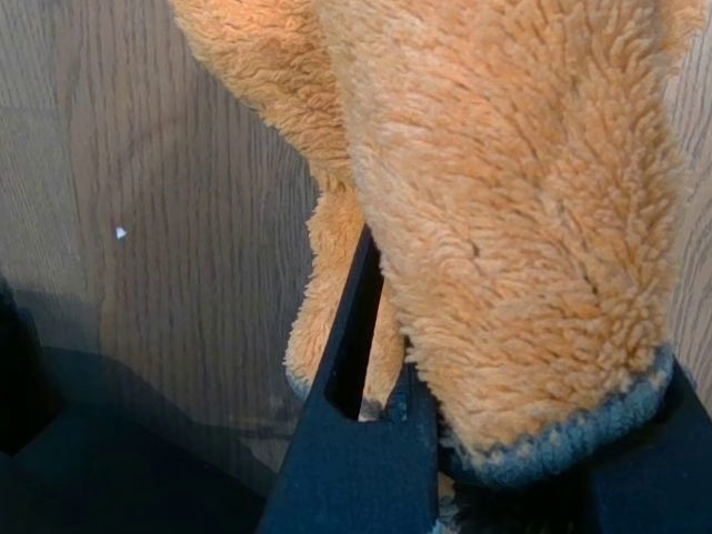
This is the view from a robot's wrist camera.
Input: How far is the surface at (150, 402) from me, looking through this camera (m)? Return JSON.
Output: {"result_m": 0.541}
Input: Work out whether the surface at (112, 247) or the surface at (73, 3) is the more distant one. Return JSON.
Output: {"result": "surface at (112, 247)"}
Input: From this vantage point, how far off is the surface at (274, 419) (m)? Return JSON.
Output: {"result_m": 0.533}
Input: Is the surface at (203, 145) at less than 1 m from the camera? Return JSON.
Output: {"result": true}
Input: How much distance separates the camera from the surface at (101, 211) (m)? Return JSON.
Output: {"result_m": 0.474}
Input: Could you estimate how far the surface at (101, 77) is from the camera (m)? Return JSON.
Output: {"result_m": 0.431}
Input: What's the 3D distance the surface at (274, 419) to the surface at (73, 3) (m)? Return JSON.
Output: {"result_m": 0.302}
